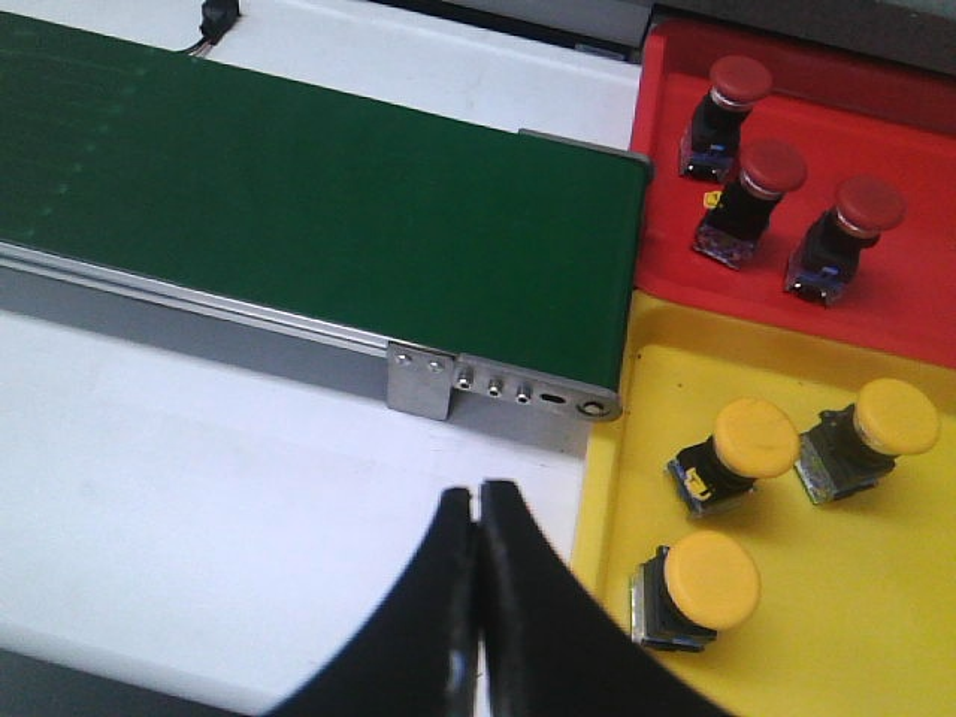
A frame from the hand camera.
Measured along the approach axis, the fingertips are short of the red tray located at x=896, y=321 by 13.3 inches.
The left-right offset of the red tray located at x=896, y=321 with respect to the end effector is 10.1 inches to the right.
In the gripper's own frame, the yellow tray located at x=837, y=659's up/down displacement from the approach line is 7.6 inches down.
The left/right displacement of the yellow tray located at x=837, y=659 relative to the tool tip is 6.6 inches to the right.
Ignoring sideways offset, the yellow tray located at x=837, y=659 is ahead of the fingertips along the gripper's axis by 7.1 inches.
